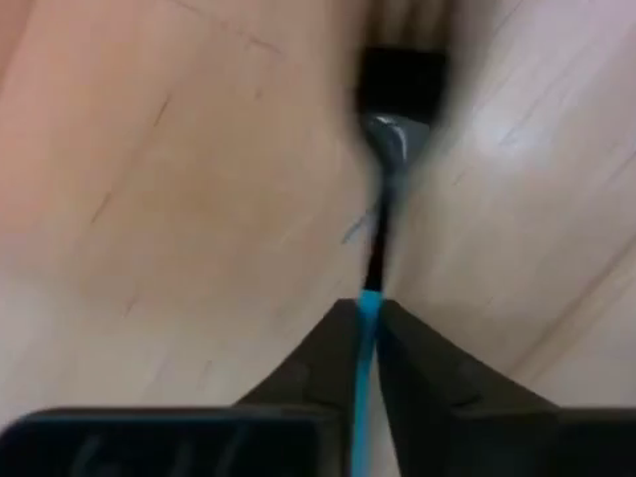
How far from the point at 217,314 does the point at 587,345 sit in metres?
0.093

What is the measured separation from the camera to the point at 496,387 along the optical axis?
0.062m

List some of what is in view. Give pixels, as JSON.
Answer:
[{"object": "blue-handled fork", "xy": [366, 347]}]

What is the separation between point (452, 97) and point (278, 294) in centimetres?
6.1

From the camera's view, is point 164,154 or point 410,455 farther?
point 164,154

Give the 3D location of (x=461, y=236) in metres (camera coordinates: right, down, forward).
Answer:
(0.033, 0.000, 0.099)

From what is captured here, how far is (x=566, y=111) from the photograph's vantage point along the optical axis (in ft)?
0.290

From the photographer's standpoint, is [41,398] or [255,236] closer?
[255,236]

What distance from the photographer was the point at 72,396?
0.413 ft

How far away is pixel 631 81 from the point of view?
85 millimetres

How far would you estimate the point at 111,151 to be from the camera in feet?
0.336

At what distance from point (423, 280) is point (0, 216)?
0.108m

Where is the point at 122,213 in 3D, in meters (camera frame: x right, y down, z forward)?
(-0.048, -0.006, 0.107)

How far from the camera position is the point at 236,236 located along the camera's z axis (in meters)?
0.105

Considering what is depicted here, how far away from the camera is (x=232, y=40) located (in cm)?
9.2

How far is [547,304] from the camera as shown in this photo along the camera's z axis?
101 millimetres

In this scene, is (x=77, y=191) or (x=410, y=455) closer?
(x=410, y=455)

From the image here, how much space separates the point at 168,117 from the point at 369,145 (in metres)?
0.046
